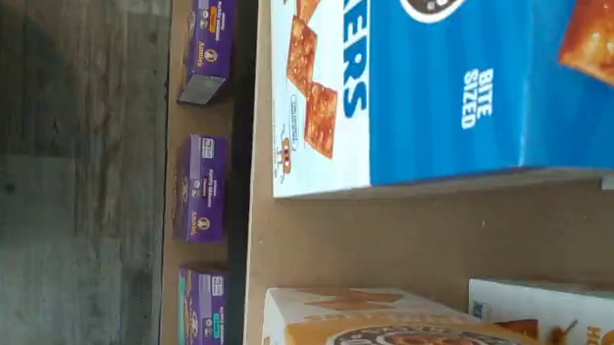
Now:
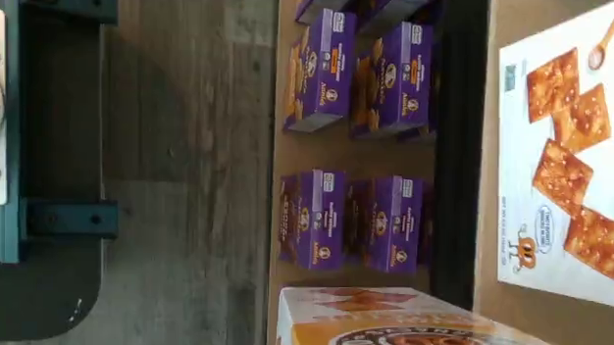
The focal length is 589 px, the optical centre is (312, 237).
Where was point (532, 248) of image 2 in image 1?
[288, 149]
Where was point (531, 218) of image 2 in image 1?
[286, 114]
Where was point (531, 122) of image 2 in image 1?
[284, 1]
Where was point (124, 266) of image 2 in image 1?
[4, 246]
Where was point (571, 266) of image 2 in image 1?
[308, 156]
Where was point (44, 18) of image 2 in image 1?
out of view
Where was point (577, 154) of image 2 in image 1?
[308, 23]
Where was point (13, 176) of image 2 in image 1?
out of view
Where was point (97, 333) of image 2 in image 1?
out of view
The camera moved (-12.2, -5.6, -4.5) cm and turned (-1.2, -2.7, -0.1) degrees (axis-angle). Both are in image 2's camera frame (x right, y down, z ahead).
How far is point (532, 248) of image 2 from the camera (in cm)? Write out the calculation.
In image 1: (288, 149)
Lens distortion: small
Without the rotation = (288, 149) rotated by (1.2, 2.7, 0.1) degrees = (316, 136)
Disparity in x = 316 − 532 = -216 px
Pixels from centre = 316 − 312 = 4 px
Depth = (focal length × move right − pixels from centre × move ahead) / disparity = (589 × (-12.2) − 4 × (-4.5)) / (-216) = (-7185.8 − (-18)) / (-216) = -7167.8 / (-216) = 33.2 cm
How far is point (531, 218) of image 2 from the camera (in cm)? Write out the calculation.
In image 1: (286, 114)
Lens distortion: small
Without the rotation = (286, 114) rotated by (1.2, 2.7, 0.1) degrees = (314, 101)
Disparity in x = 314 − 531 = -217 px
Pixels from centre = 314 − 312 = 2 px
Depth = (focal length × move right − pixels from centre × move ahead) / disparity = (589 × (-12.2) − 2 × (-4.5)) / (-217) = (-7185.8 − (-9)) / (-217) = -7176.8 / (-217) = 33.1 cm
